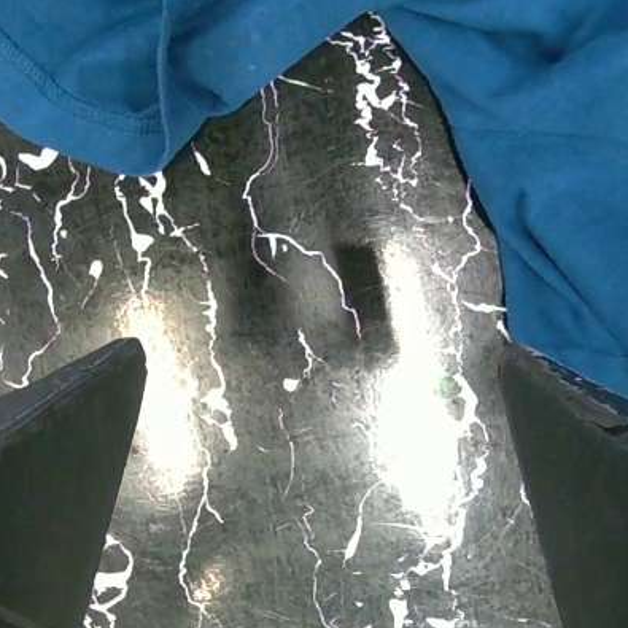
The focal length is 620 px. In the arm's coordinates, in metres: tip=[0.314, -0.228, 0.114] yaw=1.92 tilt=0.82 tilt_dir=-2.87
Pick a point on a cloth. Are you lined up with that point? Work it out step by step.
Cloth: pixel (625, 61)
Where the gripper would land if lowered straight down: (304, 317)
Offset right in the image ≈ 0.106 m
Offset up in the image ≈ 0.093 m
Image right, in the arm's axes = (cos(yaw), sin(yaw)) = (cos(1.92), sin(1.92)) = (-0.342, 0.940)
Image up, in the arm's axes = (-sin(yaw), cos(yaw)) = (-0.940, -0.342)
Move = offset right × image right + offset up × image up = 0.106 × (-0.342, 0.940) + 0.093 × (-0.940, -0.342) = (-0.124, 0.068) m
Goal = tip + move = (0.314, -0.228) + (-0.124, 0.068) = (0.190, -0.160) m
Length of the move = √((-0.124)² + 0.068²) = 0.141 m
Lined up (within 0.02 m)? 0.141 ≥ 0.02, so no
